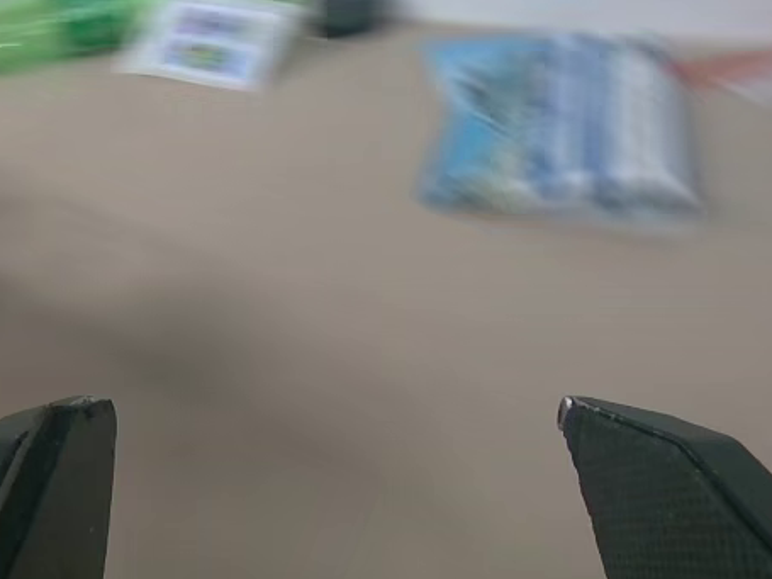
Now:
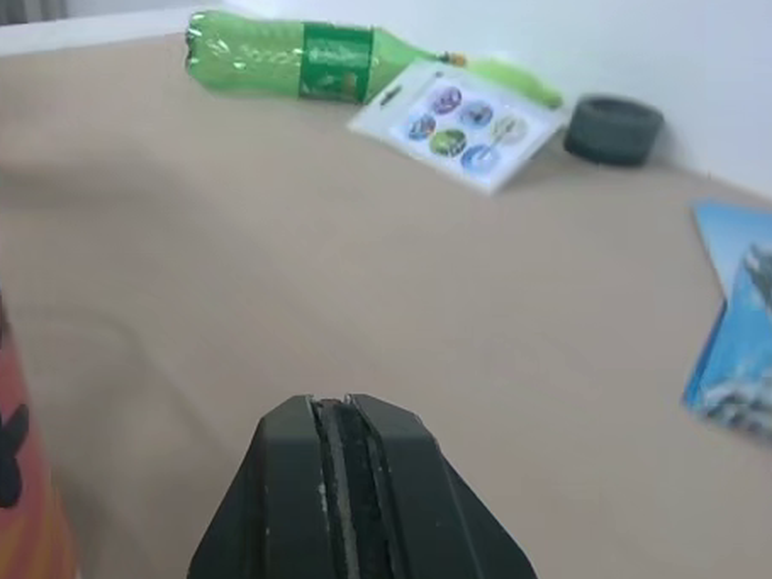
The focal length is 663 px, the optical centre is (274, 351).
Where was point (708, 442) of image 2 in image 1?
[433, 217]
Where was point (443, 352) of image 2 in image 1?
[222, 219]
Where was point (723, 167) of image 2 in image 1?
[440, 9]
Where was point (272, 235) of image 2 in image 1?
[65, 177]
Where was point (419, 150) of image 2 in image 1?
[185, 71]
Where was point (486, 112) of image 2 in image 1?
[231, 21]
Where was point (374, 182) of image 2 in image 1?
[147, 109]
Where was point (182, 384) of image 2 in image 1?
[9, 310]
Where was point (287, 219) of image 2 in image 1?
[76, 161]
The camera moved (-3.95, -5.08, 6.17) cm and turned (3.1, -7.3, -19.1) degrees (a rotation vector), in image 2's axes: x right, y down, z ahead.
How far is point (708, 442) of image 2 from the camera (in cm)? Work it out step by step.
In image 1: (433, 217)
Lens distortion: too large to triangulate
Depth ~ 26.8 cm
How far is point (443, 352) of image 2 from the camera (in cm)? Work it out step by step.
In image 1: (222, 219)
Lens distortion: small
With the camera's turn undone = (222, 219) rotated by (-3.1, 7.3, 19.1) degrees = (345, 259)
Shift in x = 345 - 443 = -98 px
Pixels from centre = 345 - 274 = 71 px
Depth = (focal length * move right - pixels from centre * move ahead) / shift = (663 * (-3.95) - 71 * 6.17) / (-98) = (-2618.85 - 438.07) / (-98) = -3056.92 / (-98) = 31.2 cm
